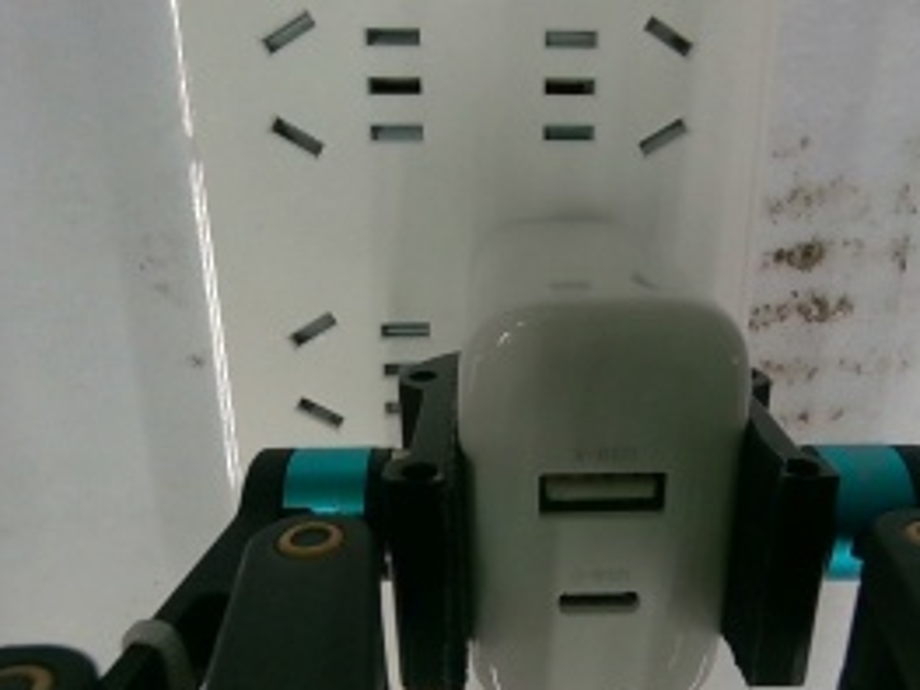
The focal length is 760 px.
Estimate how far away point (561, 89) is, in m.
0.112
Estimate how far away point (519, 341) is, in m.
0.082
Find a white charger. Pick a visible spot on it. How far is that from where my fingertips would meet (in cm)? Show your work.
Where the fingertips would meet: at (562, 464), depth ~ 11.2 cm
White charger: at (603, 390), depth ~ 8.4 cm
Ahead = object depth - fingertip depth = 8.4 - 11.2 = -2.8 cm
Right of the fingertips ~ 0.2 cm
Down from the fingertips ~ -1.0 cm
Distance = sqrt(ahead**2 + right**2 + down**2) = sqrt((-2.8)**2 + 0.2**2 + (-1.0)**2) = 3.0 cm
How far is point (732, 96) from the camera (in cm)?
11.6
